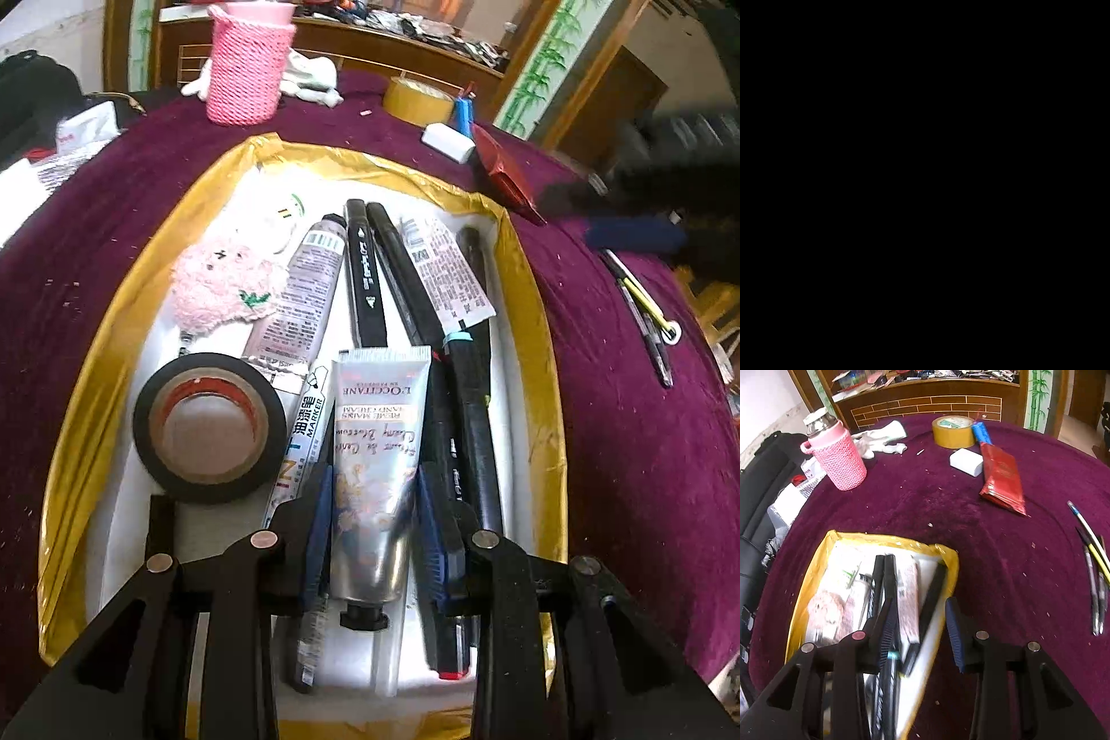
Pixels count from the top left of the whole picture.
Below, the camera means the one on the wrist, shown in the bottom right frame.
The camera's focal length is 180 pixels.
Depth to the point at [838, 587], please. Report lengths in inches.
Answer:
Close to 8.2 inches.
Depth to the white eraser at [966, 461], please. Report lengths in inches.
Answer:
Close to 11.0 inches.
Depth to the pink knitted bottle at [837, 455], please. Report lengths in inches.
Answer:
Close to 9.7 inches.
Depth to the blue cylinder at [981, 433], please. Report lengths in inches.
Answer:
Close to 11.7 inches.
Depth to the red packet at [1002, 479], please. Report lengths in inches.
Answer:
Close to 9.5 inches.
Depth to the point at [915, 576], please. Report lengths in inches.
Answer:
Close to 8.2 inches.
